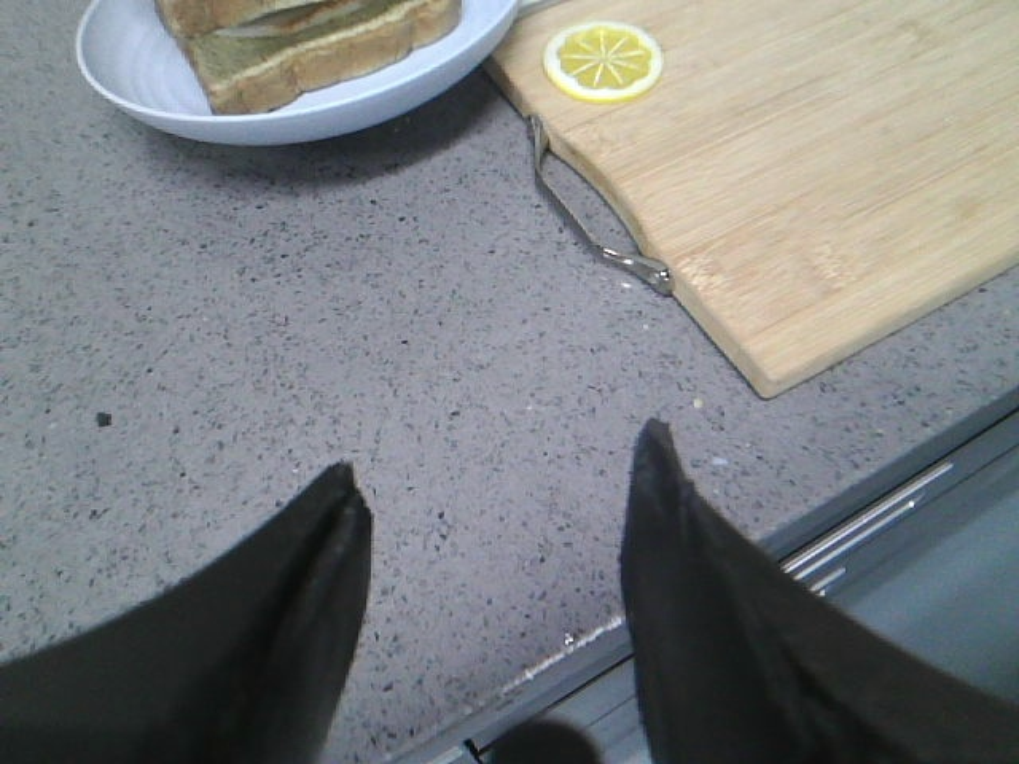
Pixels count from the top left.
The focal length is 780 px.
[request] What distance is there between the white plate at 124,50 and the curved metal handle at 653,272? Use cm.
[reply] 29.1cm.
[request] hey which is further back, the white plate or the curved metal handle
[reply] The white plate.
